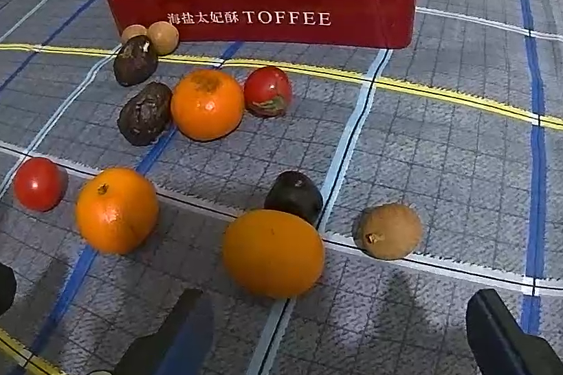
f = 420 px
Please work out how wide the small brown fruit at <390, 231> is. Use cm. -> about 2.8 centimetres
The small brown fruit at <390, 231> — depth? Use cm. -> about 17.2 centimetres
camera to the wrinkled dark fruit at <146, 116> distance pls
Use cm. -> about 21.0 centimetres
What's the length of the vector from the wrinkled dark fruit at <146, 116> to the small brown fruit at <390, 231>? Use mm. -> about 143 millimetres
